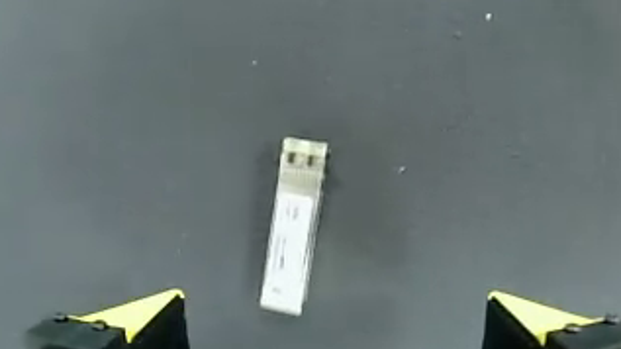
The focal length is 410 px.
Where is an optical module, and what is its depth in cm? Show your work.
Pixel: (294, 228)
Edges: (270, 223), (317, 229)
Span in pixels = √((317 − 270)² + (229 − 223)²) = 47 px
Actual span ≈ 1.5 cm
Distance from the camera = focal length × actual span / span in pixels = 410 × 1.5 / 47 = 13.1 cm
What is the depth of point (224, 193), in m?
0.14
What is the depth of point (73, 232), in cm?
14.1
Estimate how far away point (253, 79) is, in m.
0.14
